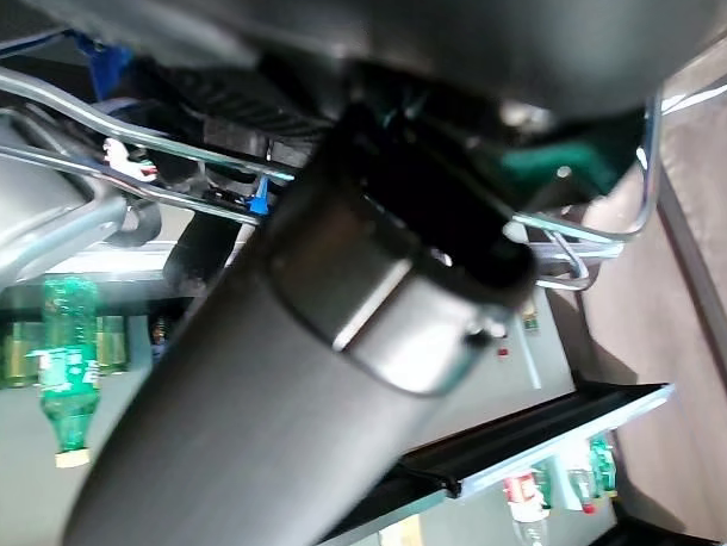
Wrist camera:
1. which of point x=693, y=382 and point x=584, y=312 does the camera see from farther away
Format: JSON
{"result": "point x=584, y=312"}
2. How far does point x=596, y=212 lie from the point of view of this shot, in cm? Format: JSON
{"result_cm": 129.1}
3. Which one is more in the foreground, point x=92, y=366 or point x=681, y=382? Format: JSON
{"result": "point x=92, y=366"}
